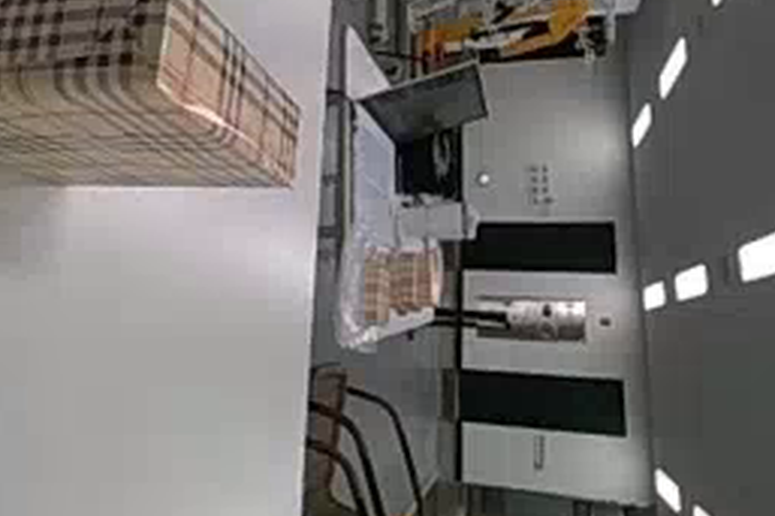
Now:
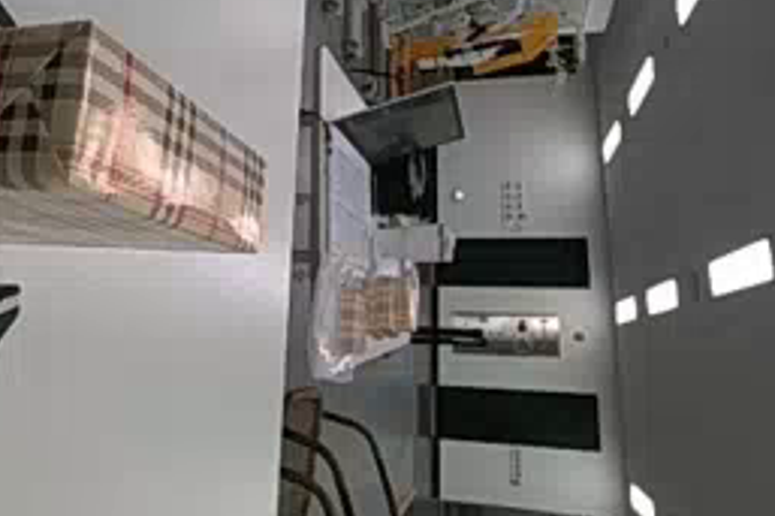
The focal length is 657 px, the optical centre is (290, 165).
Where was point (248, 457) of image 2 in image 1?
[278, 404]
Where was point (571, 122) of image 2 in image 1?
[600, 104]
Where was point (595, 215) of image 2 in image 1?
[623, 199]
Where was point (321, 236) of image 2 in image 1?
[345, 211]
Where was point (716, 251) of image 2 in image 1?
[746, 237]
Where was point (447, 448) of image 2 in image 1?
[470, 430]
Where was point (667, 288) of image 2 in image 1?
[697, 273]
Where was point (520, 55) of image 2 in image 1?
[547, 37]
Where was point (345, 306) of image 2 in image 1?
[369, 280]
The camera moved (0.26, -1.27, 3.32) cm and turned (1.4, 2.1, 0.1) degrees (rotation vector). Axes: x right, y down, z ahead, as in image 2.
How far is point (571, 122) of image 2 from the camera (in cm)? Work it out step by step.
In image 1: (600, 104)
Lens distortion: small
Without the rotation = (600, 104) rotated by (-1.4, -2.1, -0.1) degrees = (570, 121)
Parallax in x = 570 - 571 = -1 px, too small to triangulate
Estimated depth: about 1010.0 cm
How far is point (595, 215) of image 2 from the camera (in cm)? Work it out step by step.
In image 1: (623, 199)
Lens distortion: small
Without the rotation = (623, 199) rotated by (-1.4, -2.1, -0.1) degrees = (594, 214)
Parallax in x = 594 - 595 = -1 px, too small to triangulate
Estimated depth: about 978.2 cm
